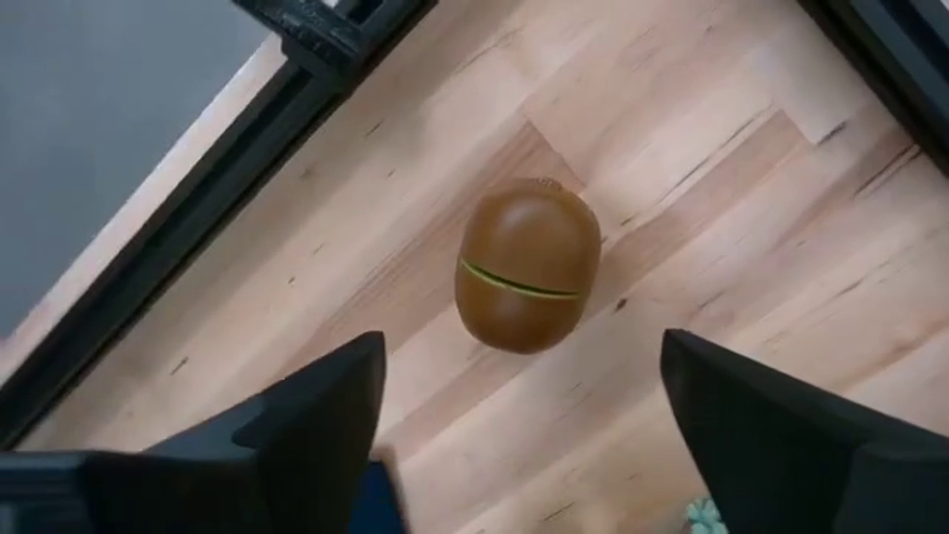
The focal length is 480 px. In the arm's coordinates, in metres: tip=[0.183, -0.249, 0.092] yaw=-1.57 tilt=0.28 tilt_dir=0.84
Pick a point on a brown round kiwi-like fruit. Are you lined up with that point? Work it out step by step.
Brown round kiwi-like fruit: pixel (528, 258)
Going straight down, the gripper lands at: (550, 294)
Error right in the image ≈ -0.008 m
Error up in the image ≈ 0.012 m
Image right, in the arm's axes = (cos(yaw), sin(yaw)) = (cos(-1.57), sin(-1.57)) = (0.001, -1.000)
Image up, in the arm's axes = (-sin(yaw), cos(yaw)) = (1.000, 0.001)
Move = error right × image right + error up × image up = -0.008 × (0.001, -1.000) + 0.012 × (1.000, 0.001) = (0.012, 0.008) m
Target = tip + move = (0.183, -0.249) + (0.012, 0.008) = (0.195, -0.241) m
Length of the move = √(0.012² + 0.008²) = 0.014 m
Lined up (within 0.02 m)? 0.014 < 0.02, so yes
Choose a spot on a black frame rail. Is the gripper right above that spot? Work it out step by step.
Black frame rail: pixel (341, 37)
Going straight down, the gripper lands at: (550, 294)
Error right in the image ≈ -0.081 m
Error up in the image ≈ 0.091 m
Image right, in the arm's axes = (cos(yaw), sin(yaw)) = (cos(-1.57), sin(-1.57)) = (0.001, -1.000)
Image up, in the arm's axes = (-sin(yaw), cos(yaw)) = (1.000, 0.001)
Move = error right × image right + error up × image up = -0.081 × (0.001, -1.000) + 0.091 × (1.000, 0.001) = (0.091, 0.081) m
Target = tip + move = (0.183, -0.249) + (0.091, 0.081) = (0.274, -0.168) m
Length of the move = √(0.091² + 0.081²) = 0.122 m
Lined up (within 0.02 m)? 0.122 ≥ 0.02, so no
